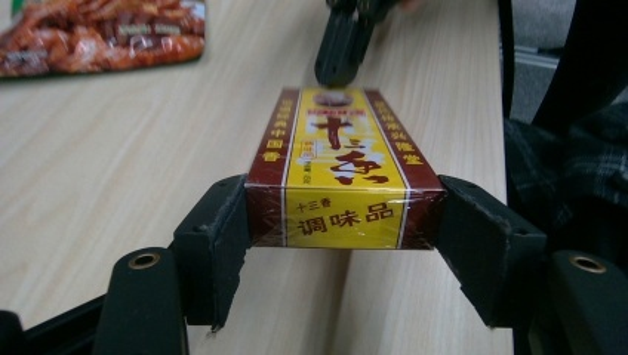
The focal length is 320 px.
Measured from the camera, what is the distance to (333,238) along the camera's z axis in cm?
9.1

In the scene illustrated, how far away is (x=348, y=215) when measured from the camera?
88 millimetres

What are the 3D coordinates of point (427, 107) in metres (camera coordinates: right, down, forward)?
(0.077, -0.047, 0.215)

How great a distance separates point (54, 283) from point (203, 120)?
4.59 inches

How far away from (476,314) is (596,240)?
13.2cm

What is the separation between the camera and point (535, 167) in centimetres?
26.4

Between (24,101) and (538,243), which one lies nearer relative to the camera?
(538,243)

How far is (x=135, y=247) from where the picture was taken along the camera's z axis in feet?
0.536

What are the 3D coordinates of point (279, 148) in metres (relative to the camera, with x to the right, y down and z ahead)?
(-0.011, -0.009, 0.108)

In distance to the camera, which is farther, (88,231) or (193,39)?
(193,39)

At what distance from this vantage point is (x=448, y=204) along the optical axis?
8.7cm

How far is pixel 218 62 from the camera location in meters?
0.236

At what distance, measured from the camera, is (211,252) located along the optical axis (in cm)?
6.8

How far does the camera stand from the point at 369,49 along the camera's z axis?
0.802ft

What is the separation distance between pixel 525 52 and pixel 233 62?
1.281m

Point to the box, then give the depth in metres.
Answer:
[344, 173], 0.092 metres

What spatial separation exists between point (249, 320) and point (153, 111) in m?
0.148

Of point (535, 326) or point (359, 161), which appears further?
point (359, 161)
